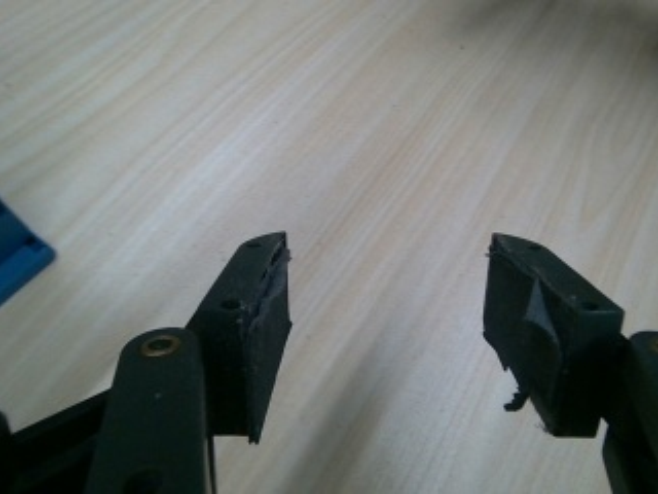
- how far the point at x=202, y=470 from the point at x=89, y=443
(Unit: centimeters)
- 2.8 centimeters
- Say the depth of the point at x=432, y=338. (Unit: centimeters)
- 15.8 centimeters
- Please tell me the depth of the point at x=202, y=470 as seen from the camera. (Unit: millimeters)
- 49 millimeters
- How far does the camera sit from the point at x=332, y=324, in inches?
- 6.2 inches
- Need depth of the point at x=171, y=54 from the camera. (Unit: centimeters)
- 20.6 centimeters
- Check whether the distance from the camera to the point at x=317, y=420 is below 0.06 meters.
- No
